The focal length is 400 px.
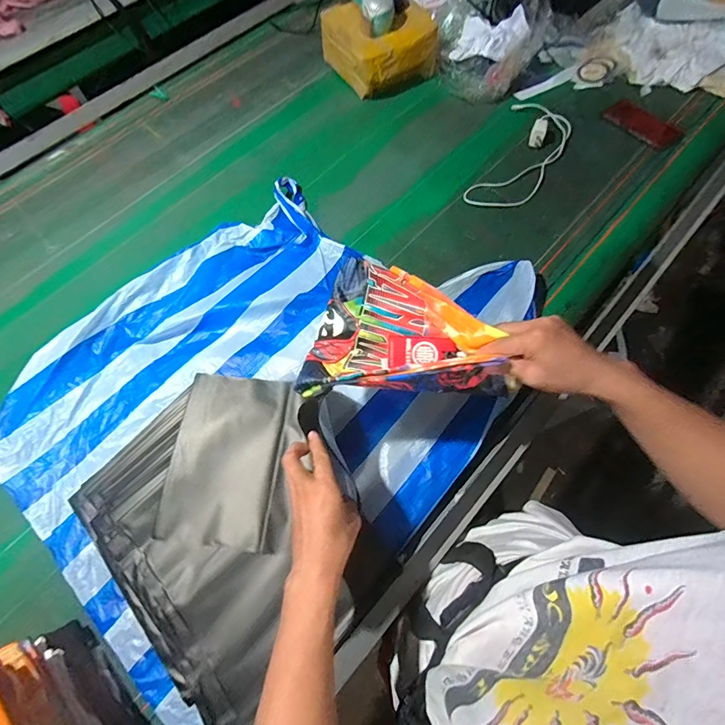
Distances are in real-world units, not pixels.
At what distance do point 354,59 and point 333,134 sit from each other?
15.6 cm

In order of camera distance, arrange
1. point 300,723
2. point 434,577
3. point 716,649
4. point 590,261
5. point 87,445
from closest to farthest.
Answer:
point 716,649
point 300,723
point 434,577
point 87,445
point 590,261

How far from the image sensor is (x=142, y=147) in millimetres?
944

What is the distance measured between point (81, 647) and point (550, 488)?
1.357 metres

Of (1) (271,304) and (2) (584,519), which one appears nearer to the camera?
(1) (271,304)

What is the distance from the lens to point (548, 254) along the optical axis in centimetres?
74.5

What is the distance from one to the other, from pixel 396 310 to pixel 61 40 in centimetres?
152.1

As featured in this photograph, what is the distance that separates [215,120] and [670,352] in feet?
5.937

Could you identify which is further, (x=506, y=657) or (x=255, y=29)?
(x=255, y=29)

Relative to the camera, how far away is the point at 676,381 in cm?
158.3

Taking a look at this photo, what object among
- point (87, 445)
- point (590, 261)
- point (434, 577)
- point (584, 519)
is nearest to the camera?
point (434, 577)

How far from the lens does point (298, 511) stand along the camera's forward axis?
44.0 cm

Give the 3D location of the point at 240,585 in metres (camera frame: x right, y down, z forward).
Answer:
(-0.167, 0.305, 0.543)

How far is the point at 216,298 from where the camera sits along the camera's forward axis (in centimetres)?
73.2

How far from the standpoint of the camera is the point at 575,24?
964 millimetres

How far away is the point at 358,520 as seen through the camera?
461 millimetres

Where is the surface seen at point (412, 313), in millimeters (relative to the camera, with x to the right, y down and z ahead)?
(66, -65, 524)

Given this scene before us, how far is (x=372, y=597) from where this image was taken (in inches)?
20.01

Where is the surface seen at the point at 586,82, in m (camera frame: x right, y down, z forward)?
(0.528, -0.660, 0.933)

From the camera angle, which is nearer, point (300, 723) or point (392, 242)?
point (300, 723)

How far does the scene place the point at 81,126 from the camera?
100.1 centimetres

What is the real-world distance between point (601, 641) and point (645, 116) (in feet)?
3.464

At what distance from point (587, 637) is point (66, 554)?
0.674 meters
